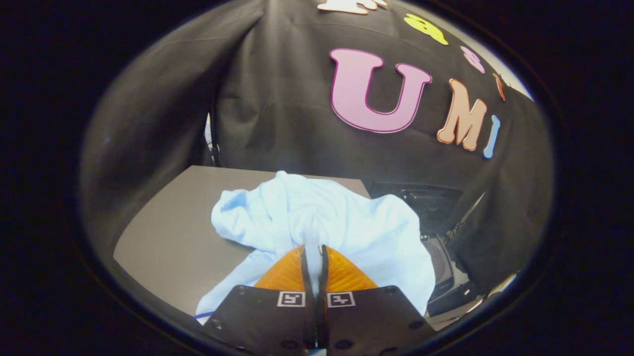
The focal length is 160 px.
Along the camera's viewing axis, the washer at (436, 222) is 16.6 inches out.
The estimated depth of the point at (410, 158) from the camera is 20.6 inches.
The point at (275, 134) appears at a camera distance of 18.3 inches.
